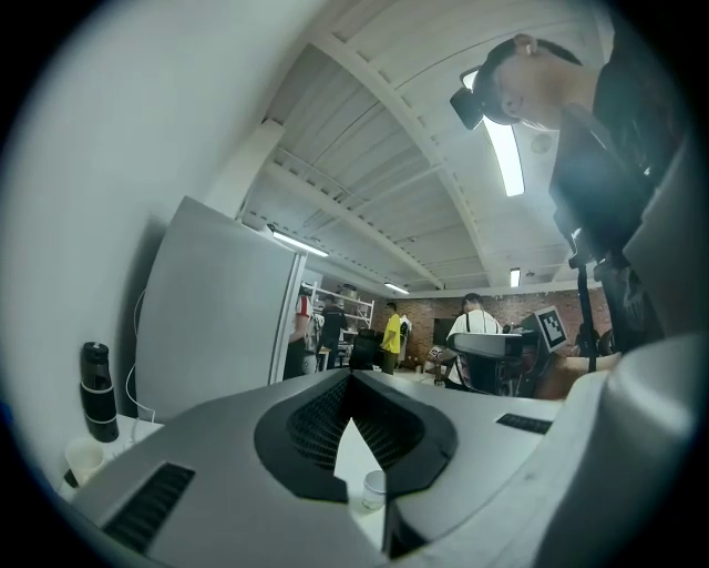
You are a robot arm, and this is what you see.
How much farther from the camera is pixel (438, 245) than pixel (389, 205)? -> Seen from the camera, pixel (438, 245) lies further off than pixel (389, 205) by about 0.75 metres.
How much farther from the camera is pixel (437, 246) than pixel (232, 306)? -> Seen from the camera, pixel (437, 246) lies further off than pixel (232, 306) by about 2.56 metres.
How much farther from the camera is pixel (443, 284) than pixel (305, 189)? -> Seen from the camera, pixel (443, 284) lies further off than pixel (305, 189) by about 2.91 metres.
